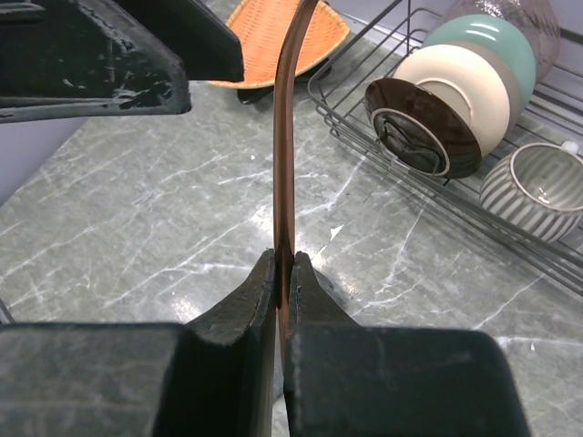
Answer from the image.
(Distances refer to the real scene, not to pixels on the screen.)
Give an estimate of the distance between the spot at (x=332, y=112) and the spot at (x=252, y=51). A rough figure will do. 20 centimetres.
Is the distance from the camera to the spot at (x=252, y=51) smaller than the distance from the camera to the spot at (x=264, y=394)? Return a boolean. False
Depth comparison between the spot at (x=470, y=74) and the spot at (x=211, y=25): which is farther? The spot at (x=470, y=74).
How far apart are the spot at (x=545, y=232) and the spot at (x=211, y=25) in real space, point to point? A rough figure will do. 38 centimetres.
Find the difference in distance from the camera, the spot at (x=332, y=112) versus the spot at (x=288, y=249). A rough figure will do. 36 centimetres.
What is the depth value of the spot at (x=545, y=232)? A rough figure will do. 36 centimetres.
